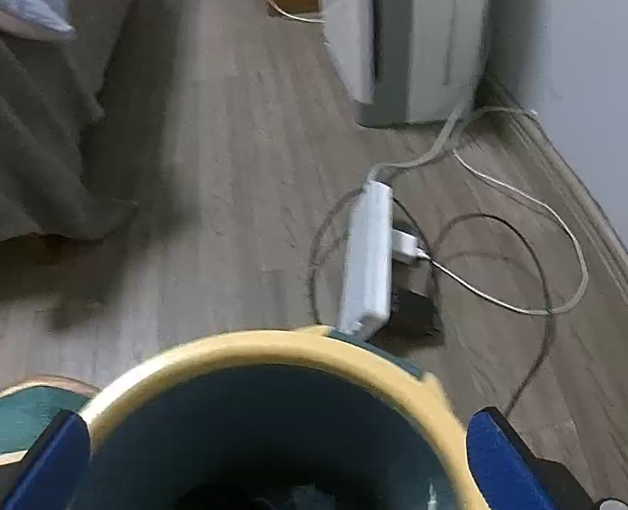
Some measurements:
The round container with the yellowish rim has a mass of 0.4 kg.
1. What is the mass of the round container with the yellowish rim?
Its mass is 0.4 kg.
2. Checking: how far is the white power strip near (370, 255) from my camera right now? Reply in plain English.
The white power strip near (370, 255) has a depth from the camera of 0.588 m.
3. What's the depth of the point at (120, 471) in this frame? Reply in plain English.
The camera is separated from the point at (120, 471) by 0.267 m.
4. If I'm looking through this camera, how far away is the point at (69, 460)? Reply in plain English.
The camera depth at the point at (69, 460) is 0.085 m.
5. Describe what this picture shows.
A dark bin-like container with a yellowish rim sits between blue gripper fingers on a wood-look floor, with a power strip, loose cables, a white and grey appliance and draped grey fabric beyond it.
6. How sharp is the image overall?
Somewhat soft and grainy
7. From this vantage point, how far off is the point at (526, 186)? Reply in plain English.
Looking through the camera, the point at (526, 186) is about 0.755 m away.
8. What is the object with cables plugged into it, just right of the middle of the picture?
It is a white power strip.
